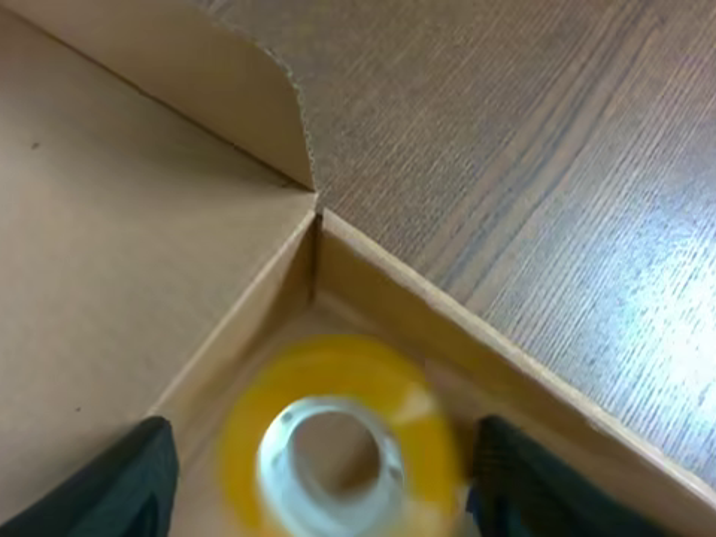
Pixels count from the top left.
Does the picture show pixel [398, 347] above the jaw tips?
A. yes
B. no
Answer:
A
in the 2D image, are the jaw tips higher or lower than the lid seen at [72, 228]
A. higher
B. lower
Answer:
B
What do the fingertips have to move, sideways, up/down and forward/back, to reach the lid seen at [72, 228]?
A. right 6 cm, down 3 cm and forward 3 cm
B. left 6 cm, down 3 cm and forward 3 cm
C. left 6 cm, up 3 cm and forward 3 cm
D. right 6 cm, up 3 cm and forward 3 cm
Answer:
C
